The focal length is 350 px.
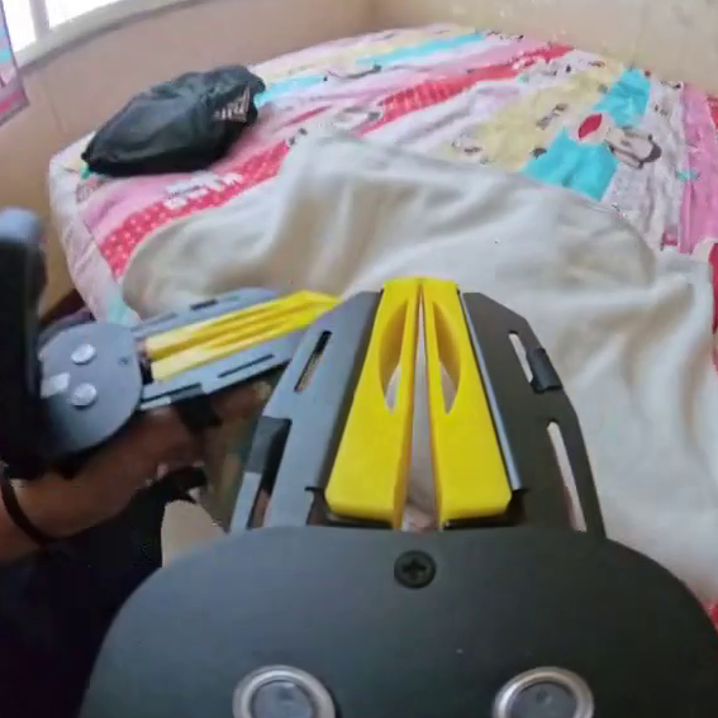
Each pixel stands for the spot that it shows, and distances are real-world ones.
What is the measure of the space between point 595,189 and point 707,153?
478 mm

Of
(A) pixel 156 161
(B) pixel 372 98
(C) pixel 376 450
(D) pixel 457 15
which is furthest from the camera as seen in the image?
(D) pixel 457 15

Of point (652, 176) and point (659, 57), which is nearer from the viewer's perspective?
point (652, 176)

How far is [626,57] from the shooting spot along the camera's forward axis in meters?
0.772

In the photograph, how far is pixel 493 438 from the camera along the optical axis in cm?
7.0

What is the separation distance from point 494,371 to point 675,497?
0.179 metres

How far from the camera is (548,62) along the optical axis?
74.4 cm

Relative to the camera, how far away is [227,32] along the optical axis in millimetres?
1005

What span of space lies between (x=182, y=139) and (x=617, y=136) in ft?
2.469

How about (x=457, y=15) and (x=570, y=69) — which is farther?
(x=457, y=15)

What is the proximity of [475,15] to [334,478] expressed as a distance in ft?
6.374

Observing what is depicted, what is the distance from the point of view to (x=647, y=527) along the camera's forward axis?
14.1cm

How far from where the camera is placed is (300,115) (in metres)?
0.558

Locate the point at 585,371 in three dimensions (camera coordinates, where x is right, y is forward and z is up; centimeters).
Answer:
(14.6, 20.0, -1.3)

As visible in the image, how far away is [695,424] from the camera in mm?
169

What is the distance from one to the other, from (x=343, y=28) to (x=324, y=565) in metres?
2.115

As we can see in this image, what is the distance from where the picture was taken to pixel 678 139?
1.498 ft

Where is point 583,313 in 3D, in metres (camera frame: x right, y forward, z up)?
(0.163, 0.223, 0.029)

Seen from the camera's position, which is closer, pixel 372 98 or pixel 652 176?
pixel 652 176

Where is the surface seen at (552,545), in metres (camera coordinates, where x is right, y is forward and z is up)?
(0.030, 0.049, -0.032)

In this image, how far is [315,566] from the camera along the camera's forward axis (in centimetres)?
5.1

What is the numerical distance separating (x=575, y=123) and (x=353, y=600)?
0.720 metres

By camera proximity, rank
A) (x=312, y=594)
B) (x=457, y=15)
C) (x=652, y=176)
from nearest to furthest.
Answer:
1. (x=312, y=594)
2. (x=652, y=176)
3. (x=457, y=15)
